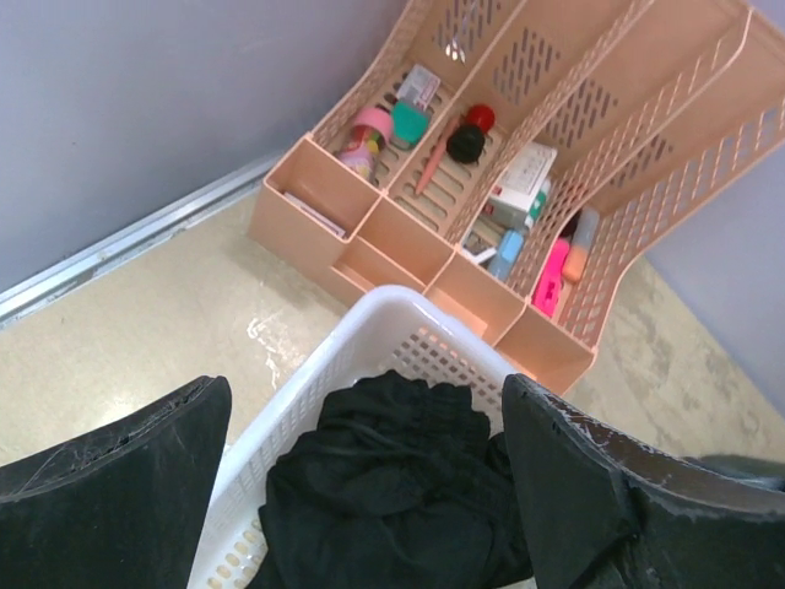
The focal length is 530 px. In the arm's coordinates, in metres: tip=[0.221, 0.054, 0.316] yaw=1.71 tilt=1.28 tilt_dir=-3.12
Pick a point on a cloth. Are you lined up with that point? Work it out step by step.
Cloth: at (389, 512)
Where the gripper would land if lowered vertically: (248, 470)
Offset right in the picture ≈ 0.098 m
Offset up in the picture ≈ -0.022 m
Picture right, in the arm's axes = (cos(yaw), sin(yaw)) = (cos(1.71), sin(1.71)) = (-0.139, 0.990)
Picture up, in the arm's axes = (-sin(yaw), cos(yaw)) = (-0.990, -0.139)
Move = offset right × picture right + offset up × picture up = 0.098 × (-0.139, 0.990) + (-0.022) × (-0.990, -0.139) = (0.008, 0.100) m
Goal = tip + move = (0.221, 0.054) + (0.008, 0.100) = (0.229, 0.154) m
Distance to move = √(0.008² + 0.100²) = 0.100 m
Lined up (within 0.02 m)? 0.100 ≥ 0.02, so no
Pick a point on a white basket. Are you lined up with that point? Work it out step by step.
White basket: at (396, 334)
Where the gripper would land if lowered vertically: (248, 470)
Offset right in the picture ≈ 0.109 m
Offset up in the picture ≈ 0.114 m
Picture right, in the arm's axes = (cos(yaw), sin(yaw)) = (cos(1.71), sin(1.71)) = (-0.139, 0.990)
Picture up, in the arm's axes = (-sin(yaw), cos(yaw)) = (-0.990, -0.139)
Move = offset right × picture right + offset up × picture up = 0.109 × (-0.139, 0.990) + 0.114 × (-0.990, -0.139) = (-0.128, 0.092) m
Goal = tip + move = (0.221, 0.054) + (-0.128, 0.092) = (0.093, 0.146) m
Distance to move = √((-0.128)² + 0.092²) = 0.158 m
Lined up (within 0.02 m)? 0.158 ≥ 0.02, so no
